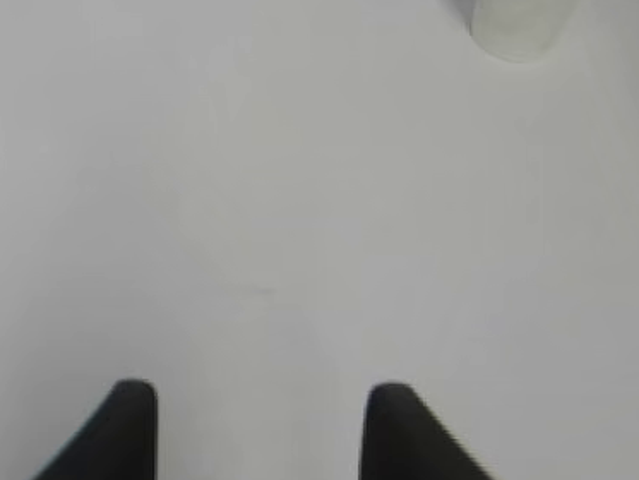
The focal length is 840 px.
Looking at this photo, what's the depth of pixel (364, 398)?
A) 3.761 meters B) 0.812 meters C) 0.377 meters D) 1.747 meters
C) 0.377 meters
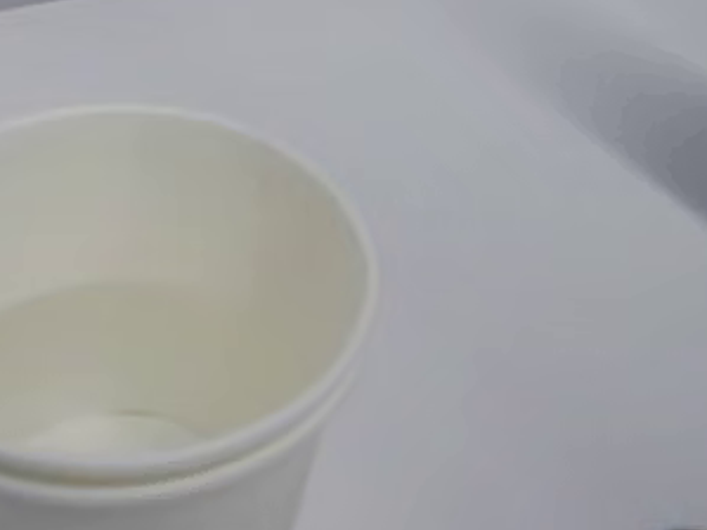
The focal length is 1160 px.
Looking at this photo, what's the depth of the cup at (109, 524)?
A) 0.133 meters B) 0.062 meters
A) 0.133 meters
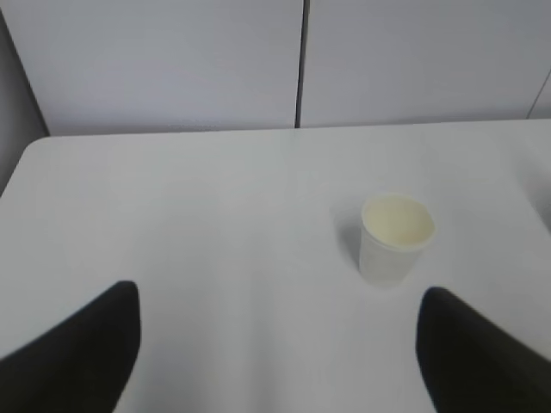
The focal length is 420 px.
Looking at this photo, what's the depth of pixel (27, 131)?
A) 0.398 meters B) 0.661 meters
B) 0.661 meters
